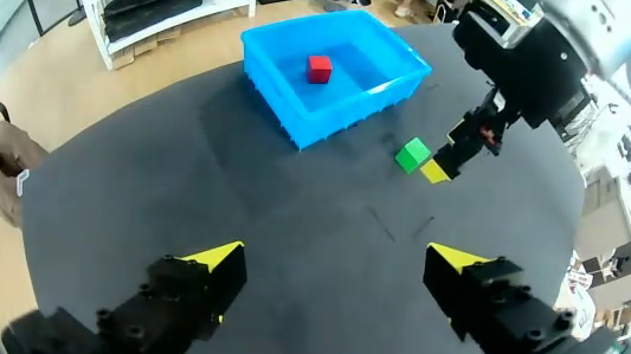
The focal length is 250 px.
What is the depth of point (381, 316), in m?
0.222
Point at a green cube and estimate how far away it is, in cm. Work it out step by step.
Location: (413, 153)
Edges: (400, 166), (424, 144)
Span in the image = sqrt((424 - 400)^2 + (166 - 144)^2) = 33 px
Real span ≈ 4.2 cm
Distance from the camera = focal length * real span / span in the image = 250 * 4.2 / 33 = 31.8 cm
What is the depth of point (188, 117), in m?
0.282
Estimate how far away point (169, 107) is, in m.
0.282
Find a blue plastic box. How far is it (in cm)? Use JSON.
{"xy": [377, 72], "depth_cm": 40.3}
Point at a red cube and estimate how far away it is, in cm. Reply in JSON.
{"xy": [319, 64], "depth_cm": 33.3}
